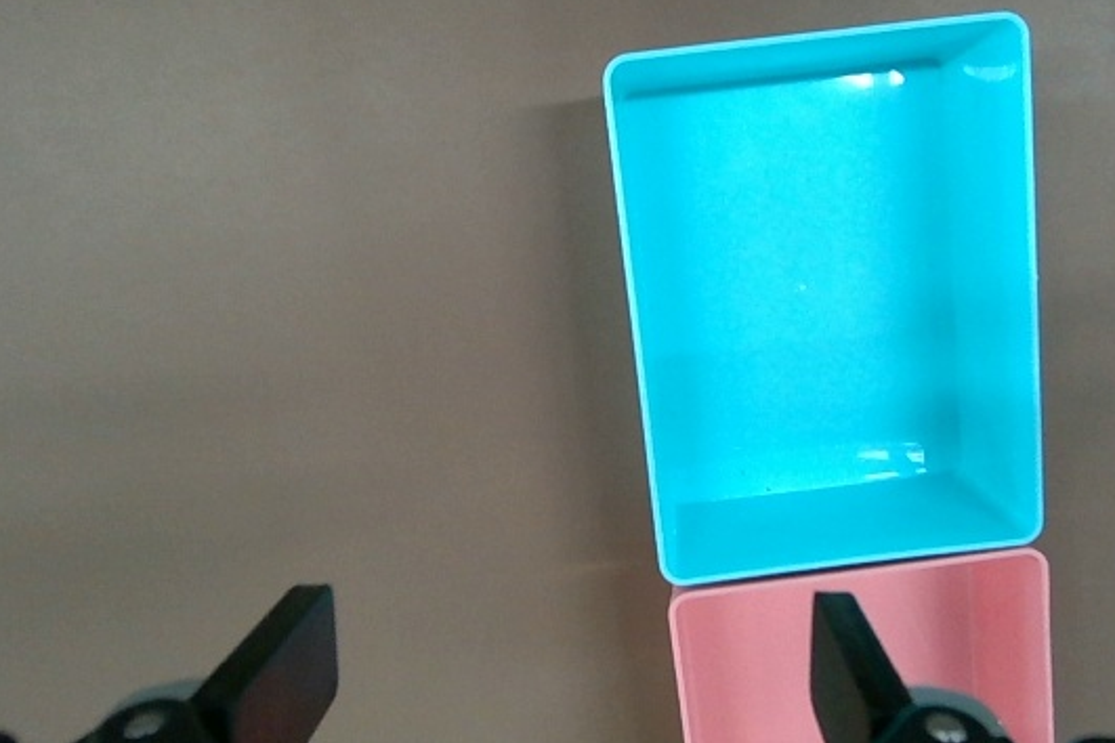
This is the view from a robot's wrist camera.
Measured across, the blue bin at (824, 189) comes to 25.7 centimeters.
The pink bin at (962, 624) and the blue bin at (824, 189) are 34.7 centimeters apart.
